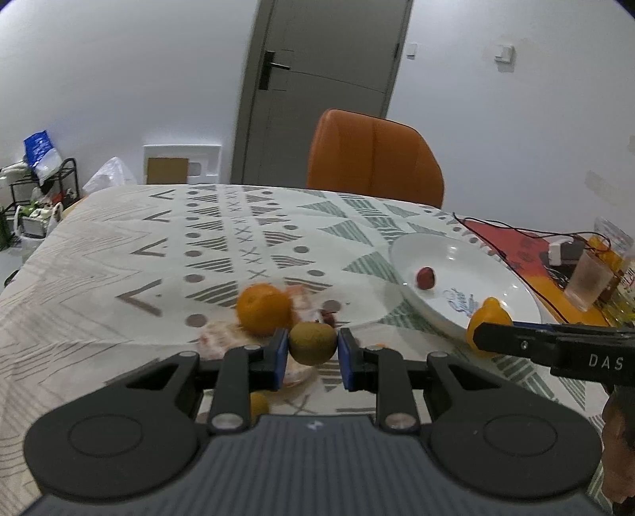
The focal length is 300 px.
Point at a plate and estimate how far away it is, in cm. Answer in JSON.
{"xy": [468, 276], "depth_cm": 36.0}
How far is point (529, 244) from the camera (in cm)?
62.2
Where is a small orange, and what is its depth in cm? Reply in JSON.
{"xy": [263, 309], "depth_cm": 21.5}
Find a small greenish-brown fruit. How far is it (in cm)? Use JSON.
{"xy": [312, 341], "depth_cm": 13.1}
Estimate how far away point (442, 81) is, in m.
1.141
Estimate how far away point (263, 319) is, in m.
0.214
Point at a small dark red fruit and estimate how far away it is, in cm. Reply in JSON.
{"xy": [426, 278], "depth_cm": 31.4}
